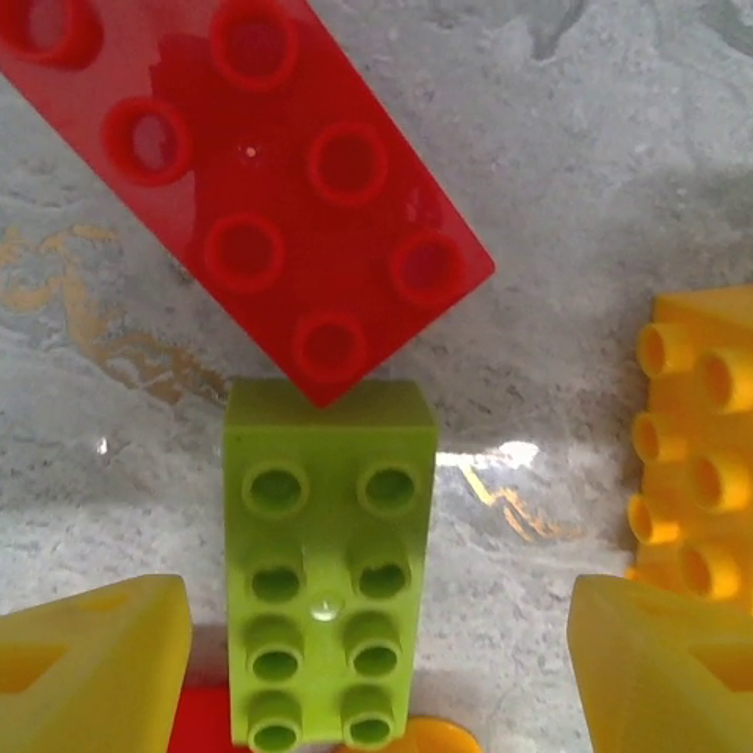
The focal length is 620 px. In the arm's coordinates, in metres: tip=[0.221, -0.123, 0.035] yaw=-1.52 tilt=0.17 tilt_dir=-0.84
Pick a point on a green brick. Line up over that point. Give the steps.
Green brick: at (328, 581)
Going straight down, the gripper lands at: (375, 594)
Gap right in the picture ≈ -0.007 m
Gap up in the picture ≈ 0.001 m
Picture right, in the arm's axes = (cos(yaw), sin(yaw)) = (cos(-1.52), sin(-1.52)) = (0.051, -0.999)
Picture up, in the arm's axes = (-sin(yaw), cos(yaw)) = (0.999, 0.051)
Move = gap right * picture right + gap up * picture up = -0.007 * (0.051, -0.999) + 0.001 * (0.999, 0.051) = (0.001, 0.007) m
Target = tip + move = (0.221, -0.123) + (0.001, 0.007) = (0.222, -0.116) m
Length of the move = sqrt(0.001^2 + 0.007^2) = 0.007 m
Lined up to begin with (within 0.02 m)? 0.007 < 0.02, so yes
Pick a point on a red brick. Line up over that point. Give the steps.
Red brick: at (245, 173)
Going straight down, the gripper lands at: (375, 594)
Gap right in the picture ≈ -0.015 m
Gap up in the picture ≈ 0.062 m
Picture right, in the arm's axes = (cos(yaw), sin(yaw)) = (cos(-1.52), sin(-1.52)) = (0.051, -0.999)
Picture up, in the arm's axes = (-sin(yaw), cos(yaw)) = (0.999, 0.051)
Move = gap right * picture right + gap up * picture up = -0.015 * (0.051, -0.999) + 0.062 * (0.999, 0.051) = (0.061, 0.018) m
Target = tip + move = (0.221, -0.123) + (0.061, 0.018) = (0.282, -0.105) m
Length of the move = sqrt(0.061^2 + 0.018^2) = 0.064 m
Lined up to begin with (within 0.02 m)? 0.064 >= 0.02, so no
